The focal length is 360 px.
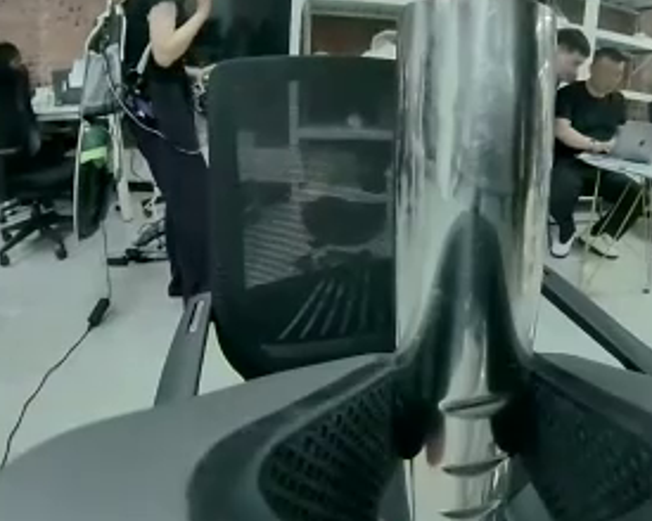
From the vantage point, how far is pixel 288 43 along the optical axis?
87.68 inches

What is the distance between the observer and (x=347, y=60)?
1.728ft

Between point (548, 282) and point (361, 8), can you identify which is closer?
point (548, 282)

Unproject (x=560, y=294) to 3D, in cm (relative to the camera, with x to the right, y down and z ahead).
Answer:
(34.9, 6.7, 47.8)

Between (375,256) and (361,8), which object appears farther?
(361,8)

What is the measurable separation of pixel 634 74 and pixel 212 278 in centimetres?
391.9

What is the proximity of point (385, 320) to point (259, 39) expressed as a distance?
230.8cm

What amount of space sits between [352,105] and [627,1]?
334.4 cm

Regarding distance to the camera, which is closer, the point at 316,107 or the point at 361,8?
the point at 316,107

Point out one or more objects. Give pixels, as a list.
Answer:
- shiny silver metal vacuum wand (472,150)

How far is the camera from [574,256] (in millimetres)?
1823

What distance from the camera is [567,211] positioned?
1.756 m

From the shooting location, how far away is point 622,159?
4.078ft

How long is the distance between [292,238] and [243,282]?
94 millimetres

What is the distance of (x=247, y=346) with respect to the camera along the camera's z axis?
56.0cm

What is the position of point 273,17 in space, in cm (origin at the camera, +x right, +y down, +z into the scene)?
(-44.3, -155.7, 213.8)

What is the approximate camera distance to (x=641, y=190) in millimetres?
1372

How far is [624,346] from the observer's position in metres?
0.360
